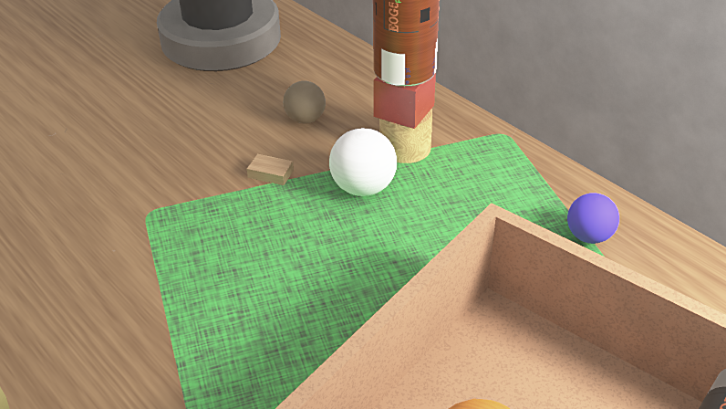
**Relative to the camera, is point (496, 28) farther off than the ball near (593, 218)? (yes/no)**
Yes

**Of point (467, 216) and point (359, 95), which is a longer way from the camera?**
point (359, 95)

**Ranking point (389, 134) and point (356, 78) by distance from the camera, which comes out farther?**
point (356, 78)

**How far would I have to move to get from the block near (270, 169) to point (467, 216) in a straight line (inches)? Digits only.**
6.9

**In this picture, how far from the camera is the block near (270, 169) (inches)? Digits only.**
29.6

